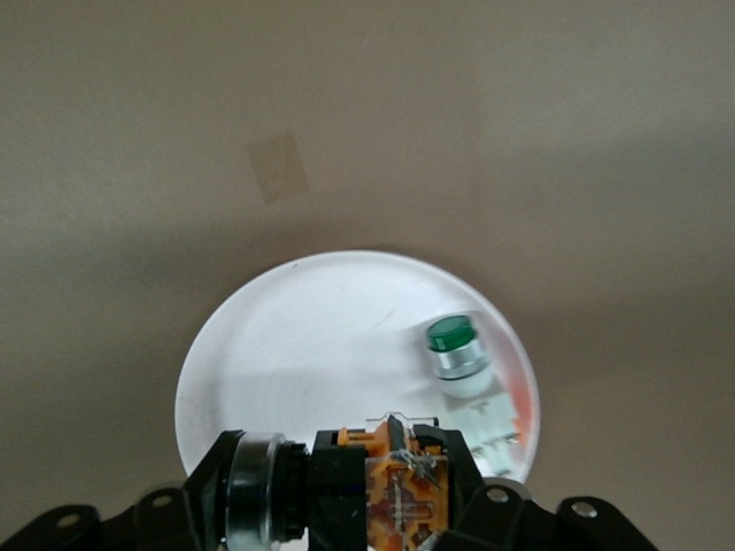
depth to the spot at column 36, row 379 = 236 millimetres.
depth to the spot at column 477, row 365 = 209 millimetres.
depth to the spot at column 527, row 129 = 214 millimetres.
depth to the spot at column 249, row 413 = 238 millimetres.
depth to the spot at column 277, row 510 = 123 millimetres.
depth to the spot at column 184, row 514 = 104 millimetres.
